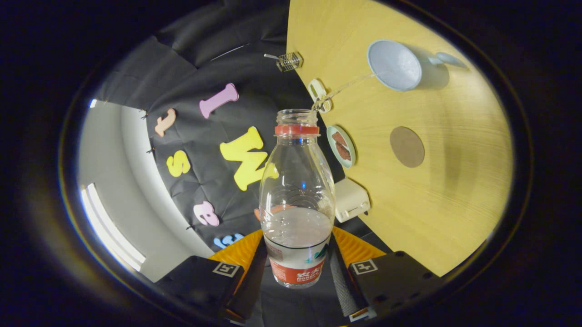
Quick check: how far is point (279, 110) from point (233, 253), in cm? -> Roughly 81.9 cm
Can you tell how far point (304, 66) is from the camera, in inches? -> Roughly 18.2 in
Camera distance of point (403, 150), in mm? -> Roughly 251 mm
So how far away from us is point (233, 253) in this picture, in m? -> Roughly 0.081 m
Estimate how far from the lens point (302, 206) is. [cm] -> Roughly 9.0 cm
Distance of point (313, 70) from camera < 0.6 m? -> Yes
